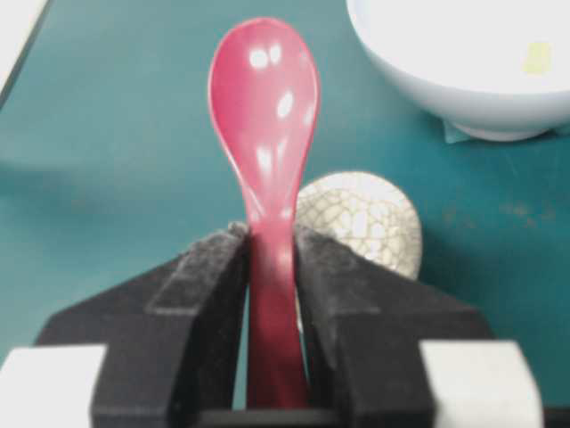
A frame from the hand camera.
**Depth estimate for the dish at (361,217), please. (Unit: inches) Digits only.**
9.9

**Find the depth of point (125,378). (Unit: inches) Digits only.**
2.8

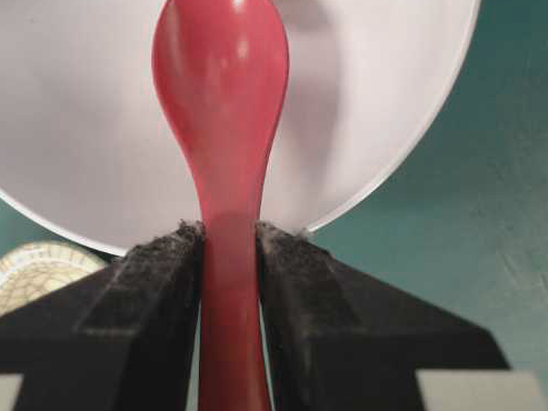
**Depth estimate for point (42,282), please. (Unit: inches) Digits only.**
10.0

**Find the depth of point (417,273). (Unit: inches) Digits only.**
10.0

